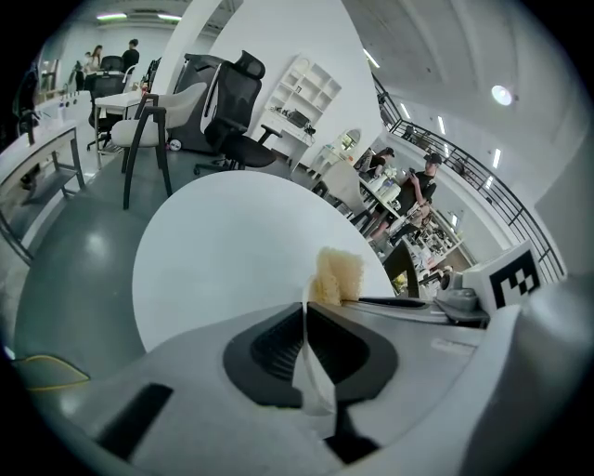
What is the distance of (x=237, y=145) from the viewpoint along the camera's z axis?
0.909m

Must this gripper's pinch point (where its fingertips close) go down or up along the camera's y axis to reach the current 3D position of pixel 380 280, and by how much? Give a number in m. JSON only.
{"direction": "down", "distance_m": 0.064}

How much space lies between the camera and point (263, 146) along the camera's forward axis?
3.825 feet

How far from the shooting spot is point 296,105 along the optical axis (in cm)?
180.8

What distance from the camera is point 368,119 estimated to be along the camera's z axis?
2.247 m

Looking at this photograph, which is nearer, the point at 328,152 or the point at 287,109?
the point at 287,109

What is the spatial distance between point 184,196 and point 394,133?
5.852 meters

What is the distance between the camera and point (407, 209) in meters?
1.481

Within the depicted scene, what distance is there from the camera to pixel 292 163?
2.276m

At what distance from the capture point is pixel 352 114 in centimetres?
210.8

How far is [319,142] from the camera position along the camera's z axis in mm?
2422

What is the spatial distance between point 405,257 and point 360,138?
2918mm

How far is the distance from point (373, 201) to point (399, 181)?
588mm

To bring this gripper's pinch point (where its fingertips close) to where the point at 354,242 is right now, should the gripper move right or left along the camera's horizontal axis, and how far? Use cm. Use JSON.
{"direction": "right", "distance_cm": 14.1}

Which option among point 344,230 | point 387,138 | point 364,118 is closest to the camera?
point 344,230

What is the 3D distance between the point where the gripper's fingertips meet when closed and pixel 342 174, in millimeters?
1020

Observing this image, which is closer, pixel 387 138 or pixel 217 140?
pixel 217 140

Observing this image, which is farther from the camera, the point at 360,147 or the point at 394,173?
the point at 360,147

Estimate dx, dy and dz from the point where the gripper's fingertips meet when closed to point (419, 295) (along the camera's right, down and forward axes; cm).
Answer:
(72.5, 31.0, 58.7)

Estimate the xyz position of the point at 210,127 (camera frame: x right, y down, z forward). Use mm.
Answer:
(-655, -784, 761)

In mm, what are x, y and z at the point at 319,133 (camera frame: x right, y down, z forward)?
(338, -1922, 2275)

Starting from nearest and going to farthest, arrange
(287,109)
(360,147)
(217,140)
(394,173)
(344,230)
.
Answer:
1. (344,230)
2. (217,140)
3. (394,173)
4. (287,109)
5. (360,147)

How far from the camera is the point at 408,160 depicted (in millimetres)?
3330

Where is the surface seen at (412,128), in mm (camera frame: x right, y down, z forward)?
(3532, -3448, 3131)

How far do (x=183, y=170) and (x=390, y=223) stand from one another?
2.289 m

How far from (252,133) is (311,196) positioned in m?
2.085

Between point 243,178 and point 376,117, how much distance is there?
11.580ft
